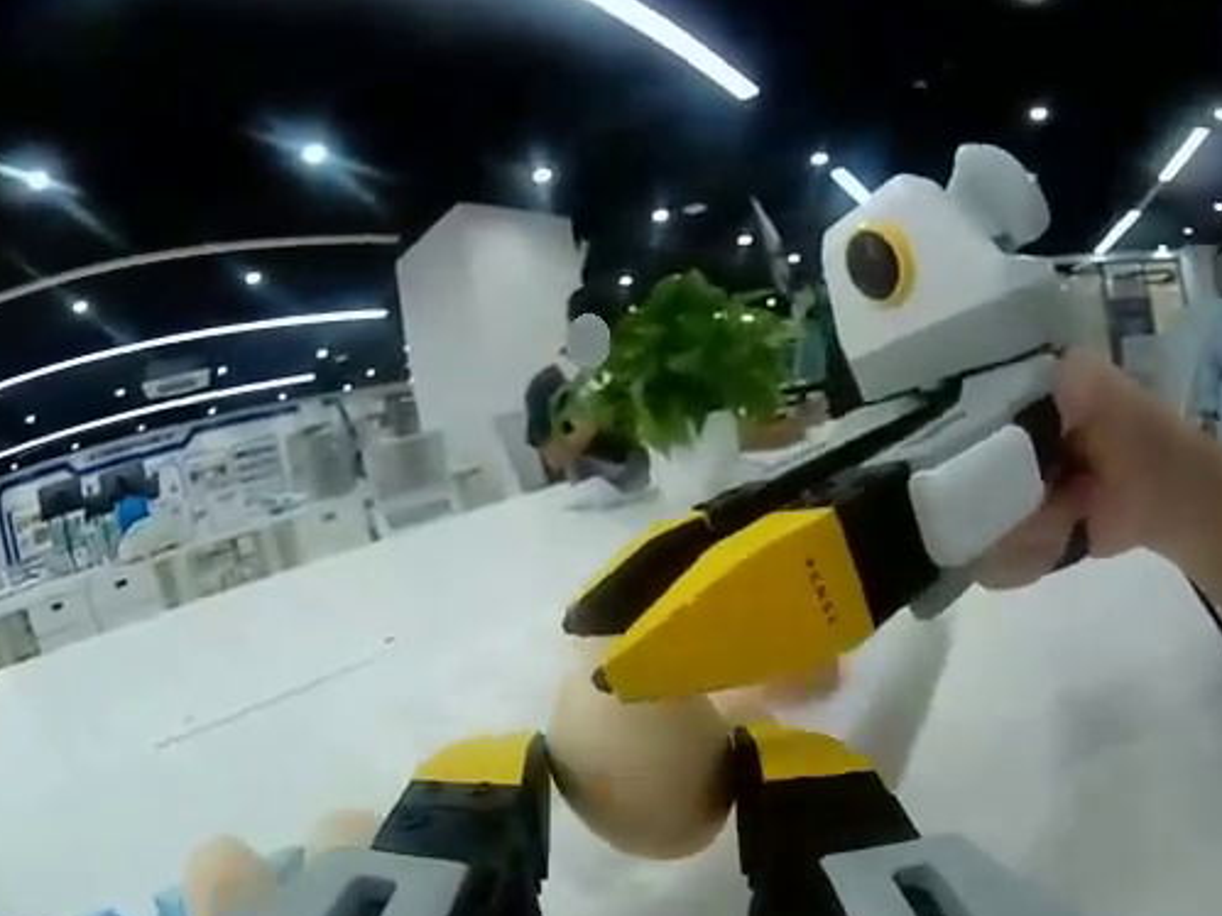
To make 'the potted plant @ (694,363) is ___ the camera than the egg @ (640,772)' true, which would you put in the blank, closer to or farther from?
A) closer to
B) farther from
B
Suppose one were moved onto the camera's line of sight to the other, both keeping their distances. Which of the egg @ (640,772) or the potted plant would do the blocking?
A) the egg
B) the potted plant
A
